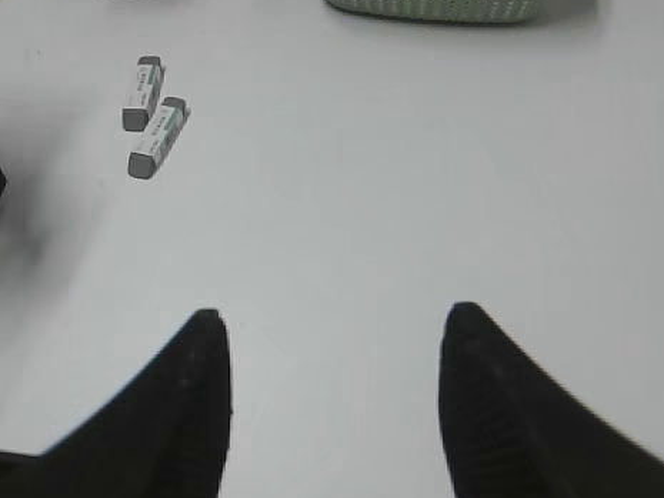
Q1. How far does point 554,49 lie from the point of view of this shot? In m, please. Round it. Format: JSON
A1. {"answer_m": 0.48}

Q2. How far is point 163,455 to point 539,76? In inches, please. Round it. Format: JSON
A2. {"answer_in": 17}

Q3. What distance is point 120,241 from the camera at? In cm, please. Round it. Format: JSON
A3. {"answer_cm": 40}

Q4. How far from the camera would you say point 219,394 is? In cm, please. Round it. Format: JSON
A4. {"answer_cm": 11}

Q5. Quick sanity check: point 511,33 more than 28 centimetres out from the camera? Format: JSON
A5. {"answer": true}

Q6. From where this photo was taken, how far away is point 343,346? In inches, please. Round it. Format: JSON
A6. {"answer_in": 14}

